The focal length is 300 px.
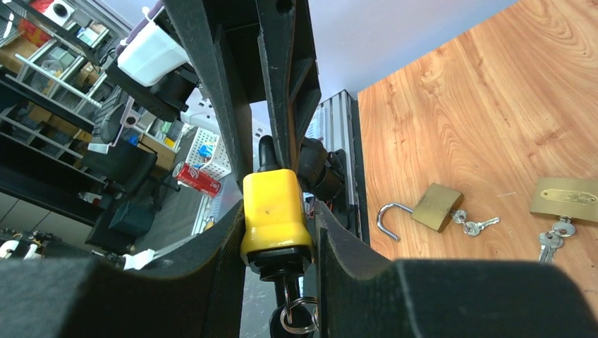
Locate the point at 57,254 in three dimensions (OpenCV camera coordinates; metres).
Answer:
(-0.673, 0.247, 0.847)

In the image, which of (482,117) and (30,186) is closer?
(482,117)

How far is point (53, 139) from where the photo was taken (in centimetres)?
416.7

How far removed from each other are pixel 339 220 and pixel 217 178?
0.544 m

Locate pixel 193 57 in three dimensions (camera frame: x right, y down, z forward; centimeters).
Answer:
(-4.8, -5.2, 14.3)

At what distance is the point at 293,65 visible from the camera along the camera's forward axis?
171mm

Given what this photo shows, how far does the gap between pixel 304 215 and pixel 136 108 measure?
745 mm

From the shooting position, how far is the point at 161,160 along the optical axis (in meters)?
3.947

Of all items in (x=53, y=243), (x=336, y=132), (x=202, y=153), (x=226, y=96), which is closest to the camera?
(x=226, y=96)

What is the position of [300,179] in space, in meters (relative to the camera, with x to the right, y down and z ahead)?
(0.008, 0.022, 0.527)

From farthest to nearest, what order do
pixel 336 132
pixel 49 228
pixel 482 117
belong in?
1. pixel 49 228
2. pixel 336 132
3. pixel 482 117

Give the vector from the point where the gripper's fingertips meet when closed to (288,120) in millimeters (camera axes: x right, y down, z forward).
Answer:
(2, -41, -9)

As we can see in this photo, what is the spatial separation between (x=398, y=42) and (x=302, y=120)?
24.45 inches

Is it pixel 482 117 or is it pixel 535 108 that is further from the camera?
pixel 482 117

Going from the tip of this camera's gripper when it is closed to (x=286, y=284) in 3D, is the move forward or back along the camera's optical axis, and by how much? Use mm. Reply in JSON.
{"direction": "back", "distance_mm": 30}

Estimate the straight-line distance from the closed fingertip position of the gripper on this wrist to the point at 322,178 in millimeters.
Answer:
424

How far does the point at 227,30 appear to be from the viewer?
0.149 metres

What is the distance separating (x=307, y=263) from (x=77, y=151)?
526.3 cm

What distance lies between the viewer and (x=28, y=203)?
11.050ft

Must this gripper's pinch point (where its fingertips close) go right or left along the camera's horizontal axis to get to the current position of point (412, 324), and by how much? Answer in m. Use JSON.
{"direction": "right", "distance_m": 0.020}

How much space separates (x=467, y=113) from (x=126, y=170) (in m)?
3.768

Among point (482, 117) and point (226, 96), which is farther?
point (482, 117)

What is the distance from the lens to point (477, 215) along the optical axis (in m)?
0.420

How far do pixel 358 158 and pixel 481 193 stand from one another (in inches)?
10.41

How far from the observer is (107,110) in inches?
28.79

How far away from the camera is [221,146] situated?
3.247 ft

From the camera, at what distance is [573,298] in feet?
0.104
